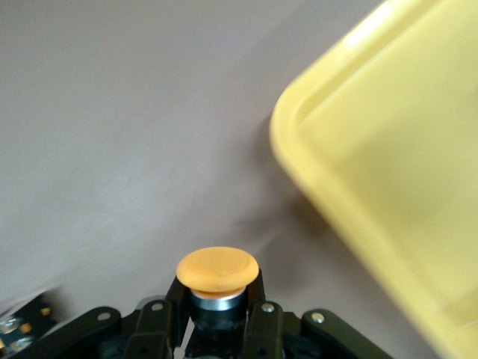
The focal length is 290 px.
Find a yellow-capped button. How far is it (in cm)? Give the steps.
Location: (213, 271)
Edges: (176, 271), (258, 271)
Span in the image = 258 − 176 = 82 px
Real span ≈ 3.9 cm
Depth = focal length × real span ÷ span in the image = 290 × 3.9 ÷ 82 = 13.8 cm
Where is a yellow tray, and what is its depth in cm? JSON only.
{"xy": [374, 129], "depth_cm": 21.7}
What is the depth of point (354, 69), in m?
0.210
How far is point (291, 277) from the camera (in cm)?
23.3
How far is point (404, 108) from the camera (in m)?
0.215
